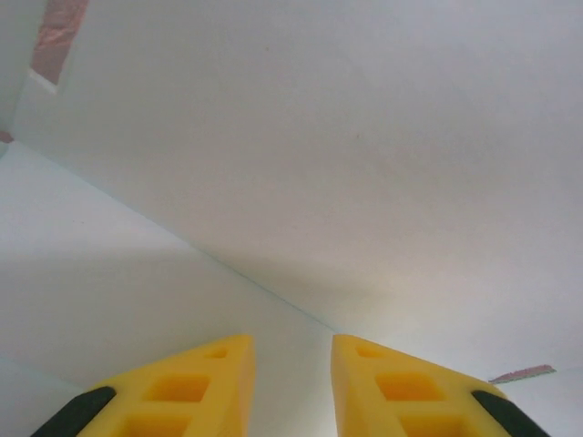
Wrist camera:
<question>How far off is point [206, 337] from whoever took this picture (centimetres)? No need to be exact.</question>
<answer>9 cm</answer>
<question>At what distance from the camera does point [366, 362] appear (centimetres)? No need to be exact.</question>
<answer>7 cm</answer>
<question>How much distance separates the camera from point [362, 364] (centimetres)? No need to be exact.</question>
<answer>7 cm</answer>
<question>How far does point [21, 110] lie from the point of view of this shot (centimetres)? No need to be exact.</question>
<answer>7 cm</answer>
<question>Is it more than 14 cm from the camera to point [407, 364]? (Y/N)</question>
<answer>N</answer>
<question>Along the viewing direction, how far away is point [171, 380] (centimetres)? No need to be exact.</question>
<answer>7 cm</answer>
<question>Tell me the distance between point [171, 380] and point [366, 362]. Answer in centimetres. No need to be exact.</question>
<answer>4 cm</answer>
